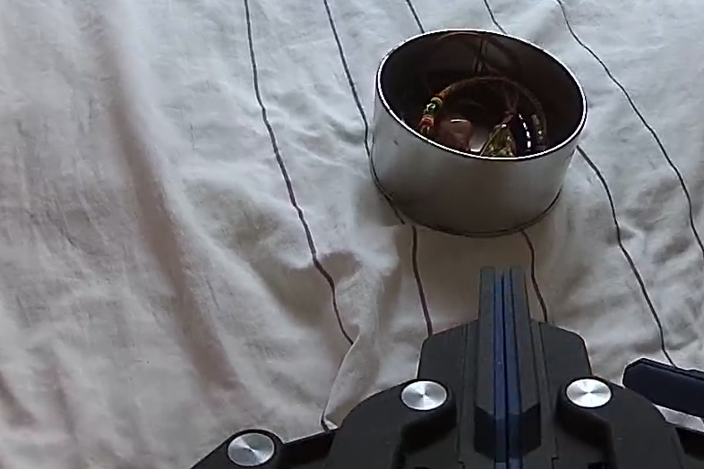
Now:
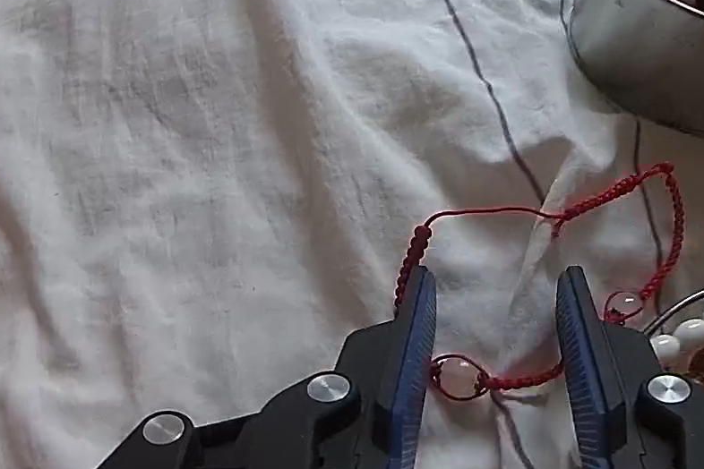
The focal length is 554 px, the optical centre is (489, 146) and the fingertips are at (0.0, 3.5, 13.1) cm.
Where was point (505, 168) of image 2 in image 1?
[310, 272]
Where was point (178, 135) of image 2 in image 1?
[84, 252]
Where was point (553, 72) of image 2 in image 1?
[347, 198]
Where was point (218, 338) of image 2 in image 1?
[127, 396]
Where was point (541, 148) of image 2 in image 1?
[332, 258]
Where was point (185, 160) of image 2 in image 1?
[92, 272]
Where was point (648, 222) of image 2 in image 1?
[422, 308]
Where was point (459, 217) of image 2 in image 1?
[281, 307]
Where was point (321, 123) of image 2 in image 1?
[185, 246]
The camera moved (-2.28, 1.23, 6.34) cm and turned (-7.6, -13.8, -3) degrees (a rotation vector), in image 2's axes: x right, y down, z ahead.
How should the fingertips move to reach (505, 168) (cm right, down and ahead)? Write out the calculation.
Same point in image 1: (310, 272)
Lens distortion: too large to triangulate
Estimated depth ≈ 14.4 cm
Right of the camera = (x − centre x) × depth / focal length = (505 − 489) × 14.4 / 554 = 0.4 cm
Down from the camera = (y − centre y) × depth / focal length = (168 − 146) × 14.4 / 554 = 0.6 cm
Offset = (right, down, depth) − fingertips = (0.4, 0.6, 14.4) − (0.0, 3.5, 13.1) = (0.4, -2.9, 1.3) cm
Between the fingers? no
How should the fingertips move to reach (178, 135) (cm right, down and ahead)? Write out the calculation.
Same point in image 1: (84, 252)
Lens distortion: too large to triangulate
Estimated depth ≈ 13.7 cm
Right of the camera ≈ -8.7 cm
Down from the camera ≈ -0.3 cm
Offset = (right, down, depth) − fingertips = (-8.7, -0.3, 13.7) − (0.0, 3.5, 13.1) = (-8.7, -3.8, 0.6) cm
Between the fingers? no
